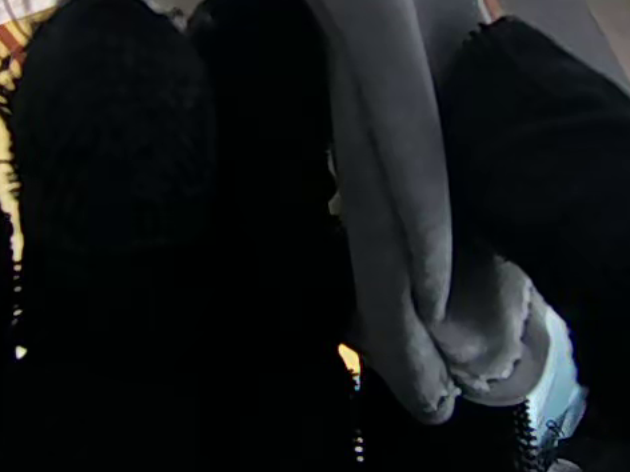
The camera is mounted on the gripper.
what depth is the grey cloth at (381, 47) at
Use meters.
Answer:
0.086 meters
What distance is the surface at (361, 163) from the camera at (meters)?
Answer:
0.092 meters
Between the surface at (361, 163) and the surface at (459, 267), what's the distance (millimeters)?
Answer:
19 millimeters
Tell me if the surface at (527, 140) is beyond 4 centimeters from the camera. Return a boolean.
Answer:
true
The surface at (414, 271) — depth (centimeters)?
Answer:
9.5 centimeters
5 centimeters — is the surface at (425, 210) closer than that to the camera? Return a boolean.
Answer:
false
